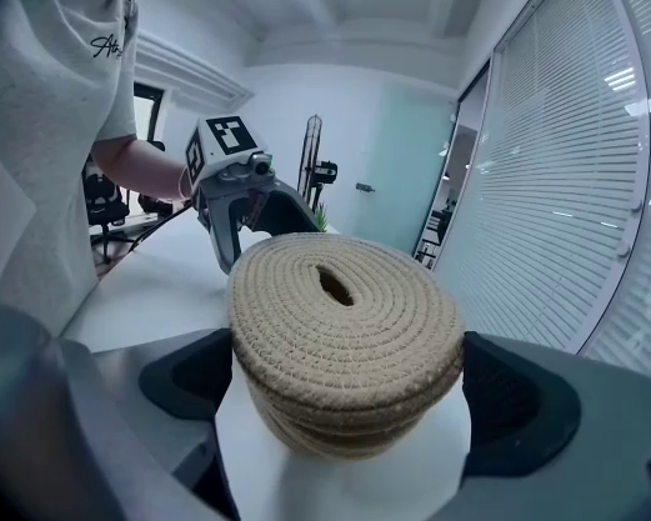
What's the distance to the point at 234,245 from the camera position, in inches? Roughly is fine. It's about 7 inches away.
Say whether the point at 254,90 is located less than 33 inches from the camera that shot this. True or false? False
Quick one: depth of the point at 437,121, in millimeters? Somewhere near 1534 millimeters.
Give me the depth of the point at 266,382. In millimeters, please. Looks like 80 millimeters.
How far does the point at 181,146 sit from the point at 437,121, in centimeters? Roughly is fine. Just about 325 centimeters.
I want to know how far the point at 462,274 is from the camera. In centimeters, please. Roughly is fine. It's about 86 centimeters away.
